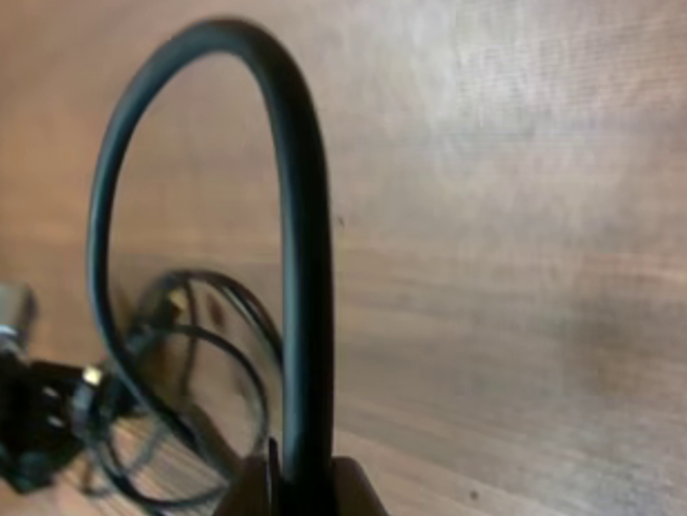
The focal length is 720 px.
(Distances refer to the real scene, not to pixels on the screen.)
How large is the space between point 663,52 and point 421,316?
136mm

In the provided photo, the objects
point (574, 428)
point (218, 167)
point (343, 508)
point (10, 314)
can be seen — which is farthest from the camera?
point (10, 314)

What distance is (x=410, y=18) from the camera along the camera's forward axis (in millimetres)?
272

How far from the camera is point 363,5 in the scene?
0.943 feet

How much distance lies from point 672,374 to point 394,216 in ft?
0.39

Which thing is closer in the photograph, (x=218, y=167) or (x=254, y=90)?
(x=254, y=90)

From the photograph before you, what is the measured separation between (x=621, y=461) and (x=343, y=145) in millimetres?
162

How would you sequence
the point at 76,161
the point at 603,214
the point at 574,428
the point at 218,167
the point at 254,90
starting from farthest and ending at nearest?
the point at 76,161 > the point at 218,167 > the point at 254,90 > the point at 574,428 > the point at 603,214

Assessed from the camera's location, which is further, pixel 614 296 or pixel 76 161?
pixel 76 161

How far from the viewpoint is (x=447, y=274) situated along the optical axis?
0.927 ft

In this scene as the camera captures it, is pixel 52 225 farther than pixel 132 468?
Yes

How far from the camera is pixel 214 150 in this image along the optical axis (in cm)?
38.6

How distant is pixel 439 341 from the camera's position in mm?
292

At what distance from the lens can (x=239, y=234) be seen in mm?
384

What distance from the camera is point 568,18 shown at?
22.6 cm

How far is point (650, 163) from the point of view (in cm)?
21.7

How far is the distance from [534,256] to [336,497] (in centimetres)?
18.6

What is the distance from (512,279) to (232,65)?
18.5 centimetres

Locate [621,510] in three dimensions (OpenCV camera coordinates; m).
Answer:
(0.092, 0.083, 0.247)

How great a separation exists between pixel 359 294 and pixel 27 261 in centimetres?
43.9

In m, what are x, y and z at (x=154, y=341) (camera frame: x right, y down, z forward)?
(-0.127, 0.055, 0.478)

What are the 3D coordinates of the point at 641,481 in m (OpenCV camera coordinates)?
(0.095, 0.072, 0.239)

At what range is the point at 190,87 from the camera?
1.292 feet
